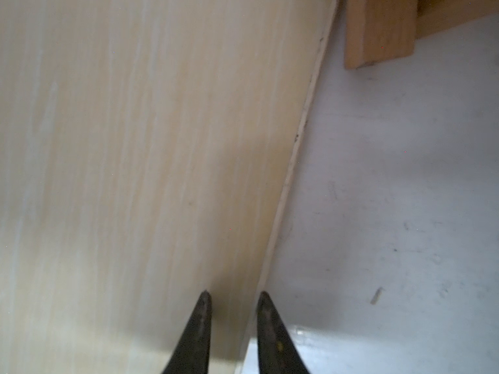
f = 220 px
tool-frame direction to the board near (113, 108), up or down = up
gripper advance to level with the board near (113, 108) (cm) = 3
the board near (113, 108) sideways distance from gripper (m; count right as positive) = -0.05
